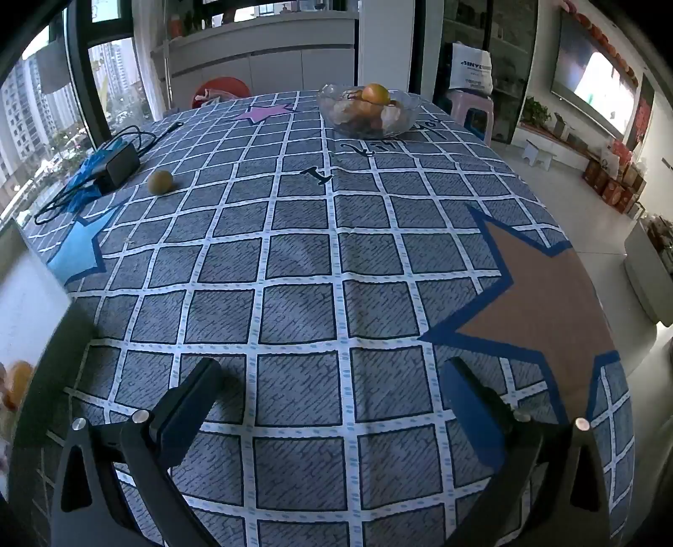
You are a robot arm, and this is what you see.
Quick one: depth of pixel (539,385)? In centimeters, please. 9.8 cm
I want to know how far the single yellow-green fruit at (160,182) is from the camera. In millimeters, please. 194 mm
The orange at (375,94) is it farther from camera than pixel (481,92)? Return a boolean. false
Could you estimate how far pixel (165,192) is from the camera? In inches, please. 8.1 in
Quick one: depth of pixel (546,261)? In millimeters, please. 142 mm
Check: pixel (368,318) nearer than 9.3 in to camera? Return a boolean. true
